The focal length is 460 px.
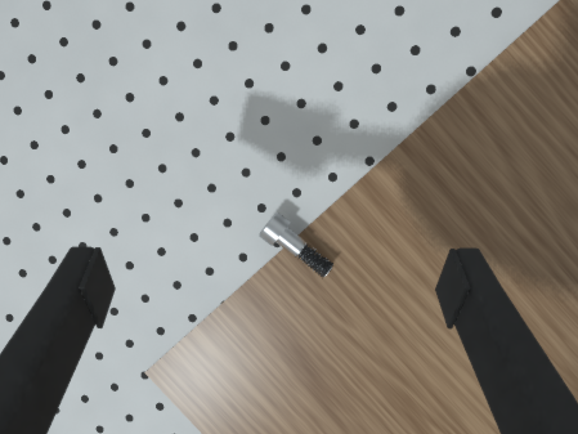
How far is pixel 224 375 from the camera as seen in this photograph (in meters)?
0.250

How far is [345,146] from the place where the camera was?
0.231 meters

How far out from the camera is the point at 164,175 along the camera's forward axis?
0.793 ft

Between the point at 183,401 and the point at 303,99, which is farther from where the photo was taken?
the point at 183,401

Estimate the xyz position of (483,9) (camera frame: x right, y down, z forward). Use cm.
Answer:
(9.1, -9.7, 21.7)

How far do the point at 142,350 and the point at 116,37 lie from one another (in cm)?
16.8

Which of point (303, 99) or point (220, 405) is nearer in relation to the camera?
point (303, 99)

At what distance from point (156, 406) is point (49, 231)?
0.377 ft

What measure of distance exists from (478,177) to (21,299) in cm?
25.5

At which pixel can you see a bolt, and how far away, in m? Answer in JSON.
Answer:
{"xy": [294, 244], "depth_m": 0.225}

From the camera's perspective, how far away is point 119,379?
10.15 inches

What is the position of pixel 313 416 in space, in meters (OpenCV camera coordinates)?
(0.013, 0.109, 0.248)

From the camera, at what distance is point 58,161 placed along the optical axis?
0.808ft

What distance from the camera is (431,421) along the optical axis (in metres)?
0.242

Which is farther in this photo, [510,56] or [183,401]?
[183,401]

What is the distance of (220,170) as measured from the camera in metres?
0.238

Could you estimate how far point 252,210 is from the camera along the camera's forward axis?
0.239 m

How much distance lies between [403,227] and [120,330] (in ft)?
0.539
